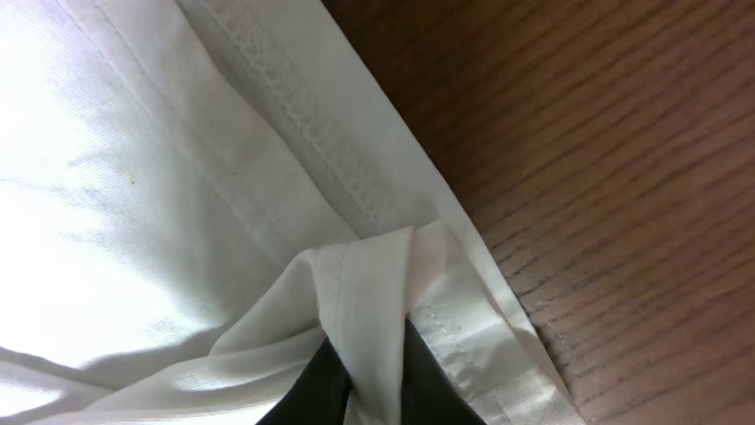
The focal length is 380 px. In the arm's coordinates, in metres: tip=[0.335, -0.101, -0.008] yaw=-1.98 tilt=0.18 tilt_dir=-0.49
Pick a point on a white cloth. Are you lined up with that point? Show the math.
White cloth: at (210, 152)
Going straight down, the gripper lands at: (373, 351)
Gap right in the picture ~ -0.035 m
Gap up in the picture ~ 0.048 m
Picture right, in the arm's axes = (cos(yaw), sin(yaw)) = (cos(-1.98), sin(-1.98)) = (-0.398, -0.917)
Picture up, in the arm's axes = (-sin(yaw), cos(yaw)) = (0.917, -0.398)
Move = gap right * picture right + gap up * picture up = -0.035 * (-0.398, -0.917) + 0.048 * (0.917, -0.398) = (0.058, 0.013) m
New position = tip + move = (0.335, -0.101) + (0.058, 0.013) = (0.393, -0.088) m
Distance to move = sqrt(0.058**2 + 0.013**2) = 0.059 m
Lined up (within 0.02 m)? 0.059 >= 0.02, so no
